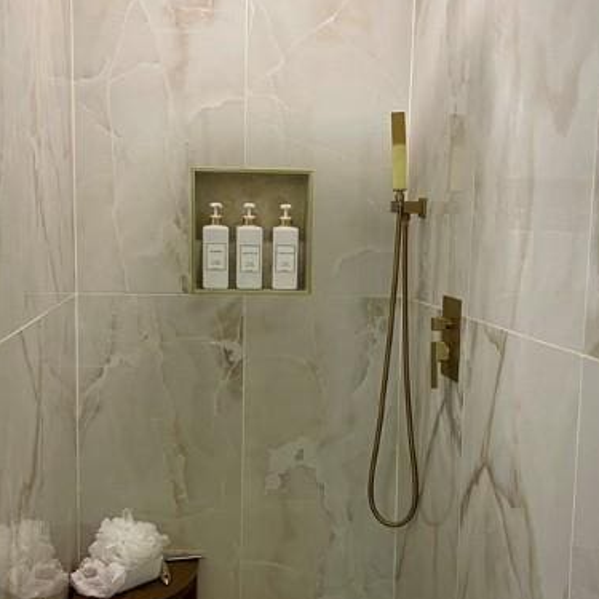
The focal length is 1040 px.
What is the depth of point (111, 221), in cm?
259.4
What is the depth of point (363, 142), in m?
2.66
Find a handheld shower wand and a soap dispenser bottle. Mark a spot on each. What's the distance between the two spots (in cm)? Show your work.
Handheld shower wand: pixel (403, 272), depth ~ 264.0 cm
Soap dispenser bottle: pixel (249, 251), depth ~ 263.2 cm
Difference across the image ~ 39.1 cm
Depth difference = 264.0 - 263.2 = 0.8 cm
Distance = sqrt(difference across the image**2 + depth difference**2) = sqrt(39.1**2 + 0.8**2) = 39.1 cm
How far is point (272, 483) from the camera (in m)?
2.73
